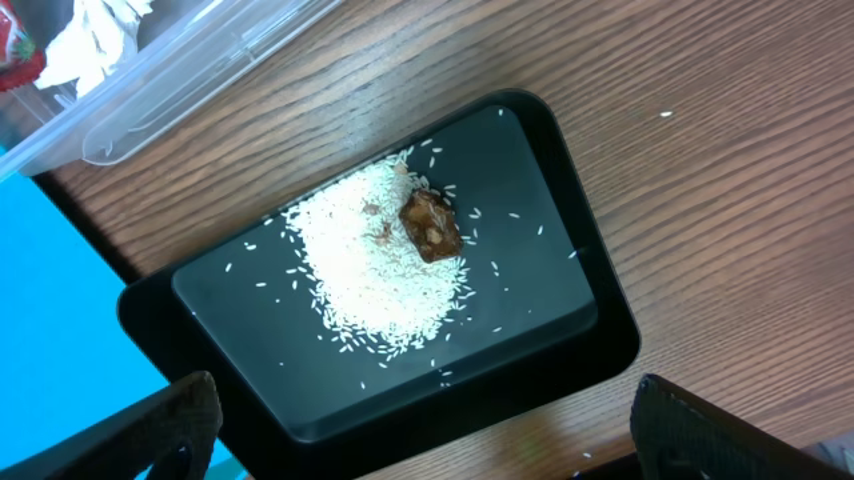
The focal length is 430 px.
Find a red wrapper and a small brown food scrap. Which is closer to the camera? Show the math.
Red wrapper: at (24, 54), depth ≈ 21.4 cm
Small brown food scrap: at (424, 214), depth ≈ 25.1 cm
Depths: 21.4 < 25.1
Answer: red wrapper
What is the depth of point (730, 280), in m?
0.29
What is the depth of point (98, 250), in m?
0.28
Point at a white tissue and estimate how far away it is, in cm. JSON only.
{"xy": [94, 46], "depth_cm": 21.5}
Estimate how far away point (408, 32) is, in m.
0.24
